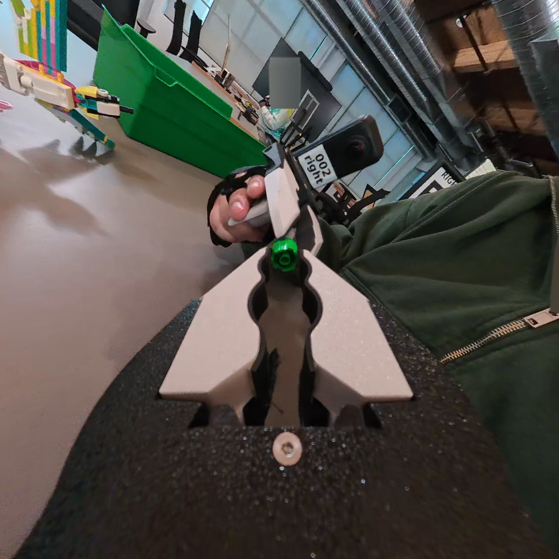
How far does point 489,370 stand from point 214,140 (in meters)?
0.48

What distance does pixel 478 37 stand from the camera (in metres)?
3.33

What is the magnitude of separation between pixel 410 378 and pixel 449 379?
11mm

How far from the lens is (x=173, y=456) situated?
1.95 inches

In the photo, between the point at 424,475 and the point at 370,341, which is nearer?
the point at 424,475

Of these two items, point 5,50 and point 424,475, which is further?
point 5,50

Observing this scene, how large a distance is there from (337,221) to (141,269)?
324.5 cm

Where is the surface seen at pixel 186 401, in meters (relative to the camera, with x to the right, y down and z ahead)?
(-0.023, 0.030, 0.063)

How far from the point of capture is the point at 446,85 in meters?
3.91

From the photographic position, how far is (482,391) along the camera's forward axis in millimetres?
187

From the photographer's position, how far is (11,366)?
120 mm

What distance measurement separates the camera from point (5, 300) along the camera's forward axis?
136mm

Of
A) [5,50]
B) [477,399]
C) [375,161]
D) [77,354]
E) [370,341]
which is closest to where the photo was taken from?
[370,341]

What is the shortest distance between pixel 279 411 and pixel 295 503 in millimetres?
173

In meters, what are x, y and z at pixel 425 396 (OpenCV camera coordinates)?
(0.037, 0.029, 0.063)

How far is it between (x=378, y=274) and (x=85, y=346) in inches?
11.29

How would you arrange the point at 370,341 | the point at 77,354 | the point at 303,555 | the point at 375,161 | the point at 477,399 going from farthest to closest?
1. the point at 375,161
2. the point at 477,399
3. the point at 77,354
4. the point at 370,341
5. the point at 303,555

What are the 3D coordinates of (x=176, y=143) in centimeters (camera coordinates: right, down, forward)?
(-16.8, -22.3, 40.4)

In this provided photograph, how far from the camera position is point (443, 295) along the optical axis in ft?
0.80

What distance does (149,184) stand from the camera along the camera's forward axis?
0.31 m

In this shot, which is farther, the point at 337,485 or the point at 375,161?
the point at 375,161

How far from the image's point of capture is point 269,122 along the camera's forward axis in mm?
2838

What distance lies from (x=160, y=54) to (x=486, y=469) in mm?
665
